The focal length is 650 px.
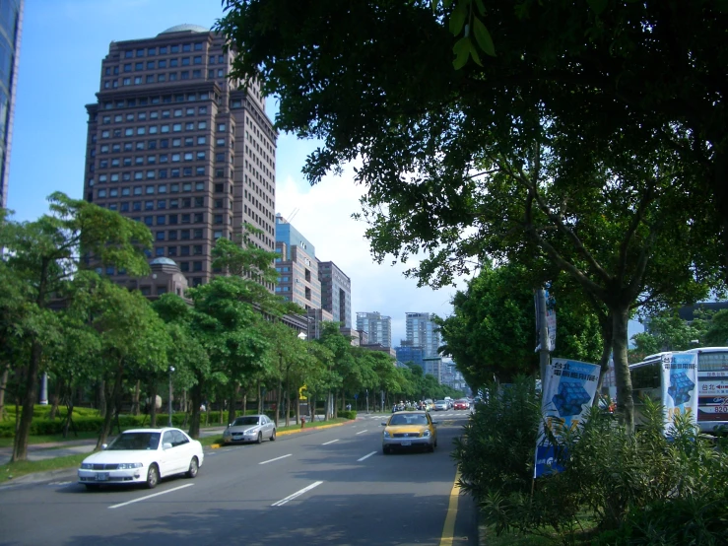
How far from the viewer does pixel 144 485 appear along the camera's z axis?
1507 centimetres

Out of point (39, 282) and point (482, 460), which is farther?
point (39, 282)

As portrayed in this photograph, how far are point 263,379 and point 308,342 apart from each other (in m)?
10.3

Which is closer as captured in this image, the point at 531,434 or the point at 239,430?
the point at 531,434

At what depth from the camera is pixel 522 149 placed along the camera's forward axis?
321 inches

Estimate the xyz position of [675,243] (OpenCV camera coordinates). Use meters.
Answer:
(4.47, -0.42, 9.38)

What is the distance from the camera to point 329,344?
66.2 meters

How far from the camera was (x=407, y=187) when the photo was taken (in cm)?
839

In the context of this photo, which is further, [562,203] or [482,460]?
[562,203]

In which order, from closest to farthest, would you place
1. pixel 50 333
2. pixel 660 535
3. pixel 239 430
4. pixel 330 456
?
1. pixel 660 535
2. pixel 50 333
3. pixel 330 456
4. pixel 239 430

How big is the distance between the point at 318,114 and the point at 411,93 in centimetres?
116

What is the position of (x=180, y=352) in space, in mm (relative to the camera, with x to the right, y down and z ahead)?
(-7339, 3176, 26156)

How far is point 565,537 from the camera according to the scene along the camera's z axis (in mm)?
6785

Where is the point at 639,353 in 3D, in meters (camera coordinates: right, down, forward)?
(21.03, 6.12, 49.78)

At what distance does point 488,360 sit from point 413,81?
21743mm

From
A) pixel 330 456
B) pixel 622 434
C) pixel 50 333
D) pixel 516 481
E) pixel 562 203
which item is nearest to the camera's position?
pixel 622 434

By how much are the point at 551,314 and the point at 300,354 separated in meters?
30.8

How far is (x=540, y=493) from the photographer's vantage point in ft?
22.3

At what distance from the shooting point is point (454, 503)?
12.0 meters

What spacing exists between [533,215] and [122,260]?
1292 centimetres

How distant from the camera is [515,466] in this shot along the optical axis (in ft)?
25.7

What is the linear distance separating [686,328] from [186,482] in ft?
118

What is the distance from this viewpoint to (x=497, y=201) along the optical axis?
37.2ft
